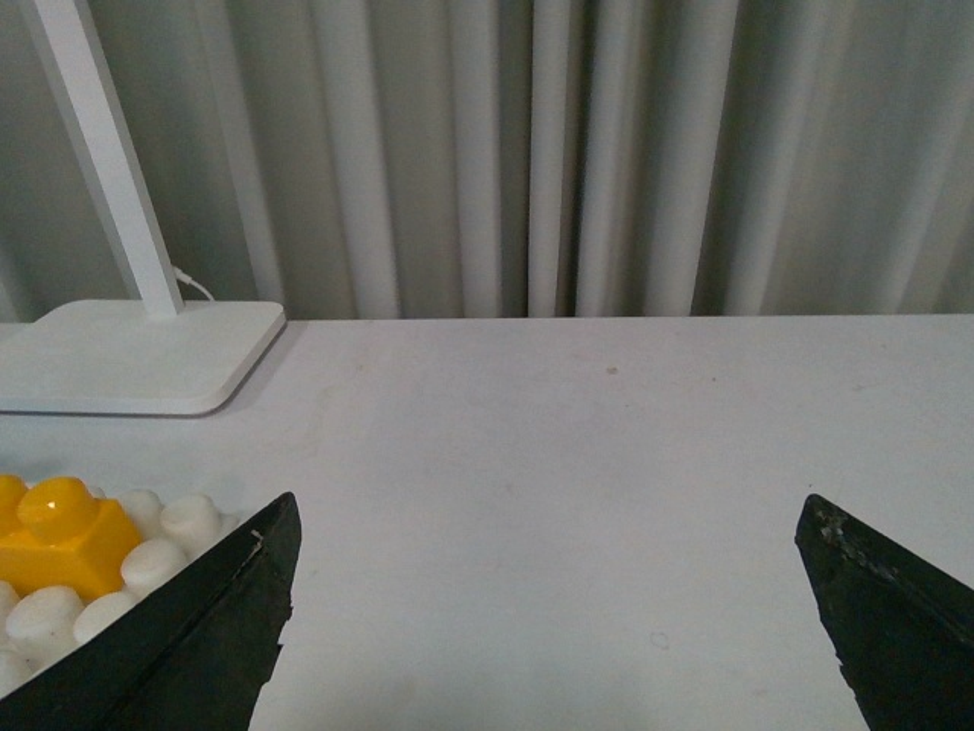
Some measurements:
- the smooth white slab near [553, 506] forward offset from the gripper tips along the gripper's pointing direction: 0.181 m
- wrist-cam vertical offset from the gripper axis to the yellow block: Down 0.117 m
- lateral correction for the yellow block: Left
- the yellow block forward distance from tips along the gripper's pointing direction: 0.108 m
